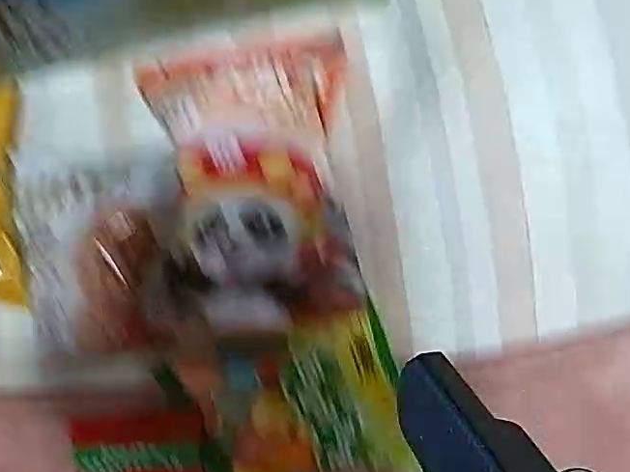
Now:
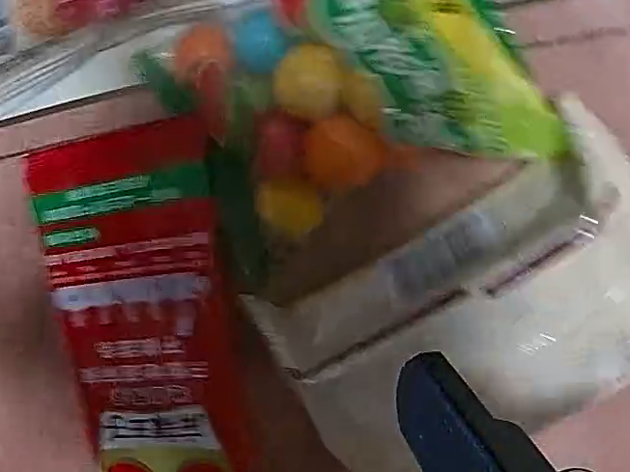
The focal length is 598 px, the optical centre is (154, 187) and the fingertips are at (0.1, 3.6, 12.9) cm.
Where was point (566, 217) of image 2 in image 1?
out of view
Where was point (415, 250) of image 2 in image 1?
out of view
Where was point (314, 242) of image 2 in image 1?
out of view
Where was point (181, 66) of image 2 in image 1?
[188, 387]
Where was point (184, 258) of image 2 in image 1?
out of view
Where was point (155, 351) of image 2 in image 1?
out of view
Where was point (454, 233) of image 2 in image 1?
out of view
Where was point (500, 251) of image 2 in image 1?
out of view
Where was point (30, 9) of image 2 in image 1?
[82, 336]
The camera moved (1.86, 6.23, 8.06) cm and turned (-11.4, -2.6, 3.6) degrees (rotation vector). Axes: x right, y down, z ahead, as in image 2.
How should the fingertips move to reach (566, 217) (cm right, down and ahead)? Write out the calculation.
Same point in image 1: out of view, so can't triangulate
Depth ~ 11.3 cm
Right of the camera ~ 9.4 cm
Down from the camera ~ 0.7 cm
From the fingertips = (right, down, depth) - fingertips = (9.4, 0.7, 11.3) - (0.1, 3.6, 12.9) = (9.3, -2.9, -1.6) cm
Is that point where the fingertips would close? no
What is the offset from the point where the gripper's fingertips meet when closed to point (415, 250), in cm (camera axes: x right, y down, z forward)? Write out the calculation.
Same point in image 1: out of view, so can't triangulate
Depth ~ 13.0 cm
Right of the camera ~ 6.1 cm
Down from the camera ~ 1.5 cm
From the fingertips = (right, down, depth) - fingertips = (6.1, 1.5, 13.0) - (0.1, 3.6, 12.9) = (6.0, -2.1, 0.1) cm
Is that point where the fingertips would close? no
